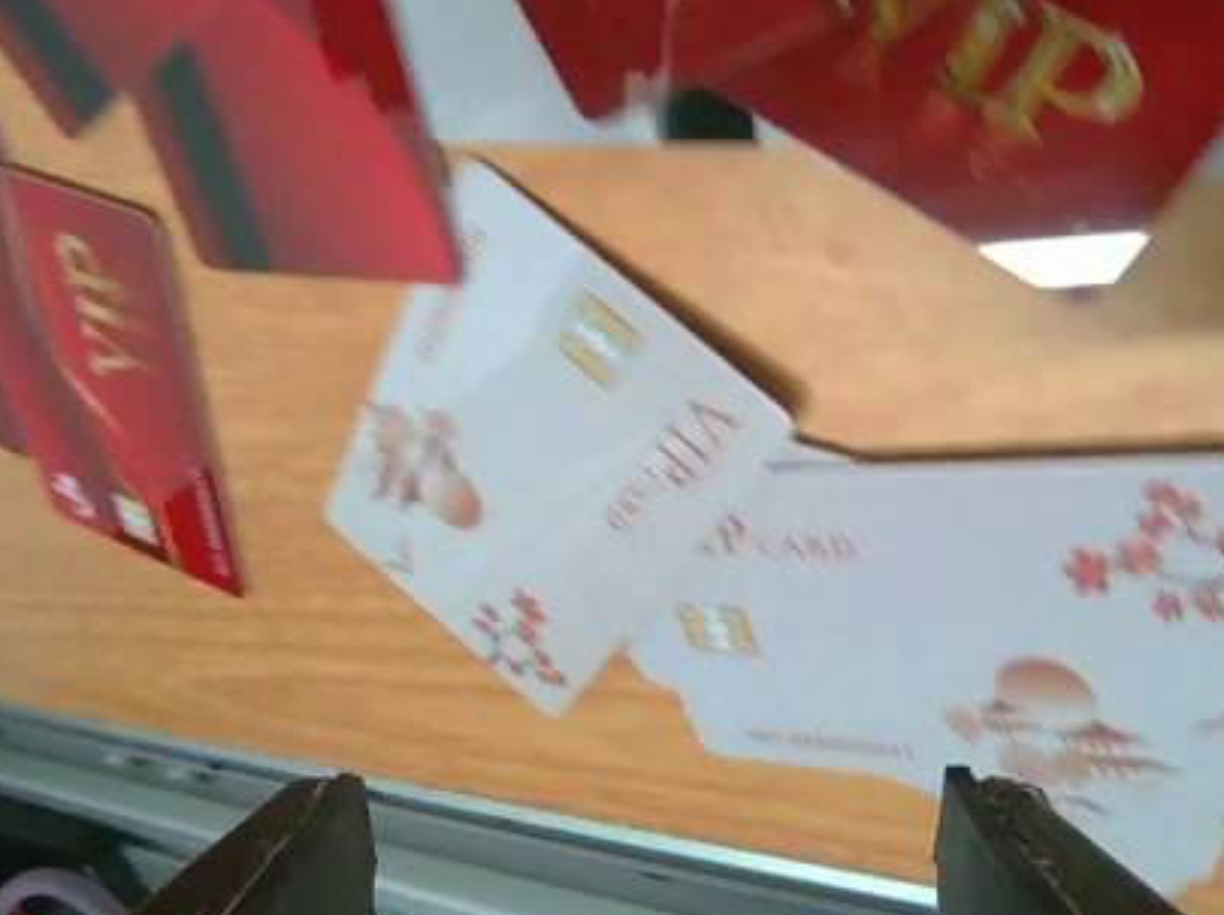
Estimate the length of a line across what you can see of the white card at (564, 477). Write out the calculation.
True size: about 5.4 cm
Edges: (394, 337), (679, 571)
Apparent size = sqrt((679 - 394)^2 + (571 - 337)^2) = 369 px
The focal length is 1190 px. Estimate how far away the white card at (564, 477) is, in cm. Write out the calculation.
Depth = focal length * true size / apparent size = 1190 * 5.4 / 369 = 17.4 cm
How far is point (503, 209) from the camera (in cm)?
15.1
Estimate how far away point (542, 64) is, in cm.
13.6
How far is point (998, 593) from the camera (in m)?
0.146
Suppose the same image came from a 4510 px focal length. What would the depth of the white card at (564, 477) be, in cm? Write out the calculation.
Depth = focal length * true size / apparent size = 4510 * 5.4 / 369 = 66.0 cm
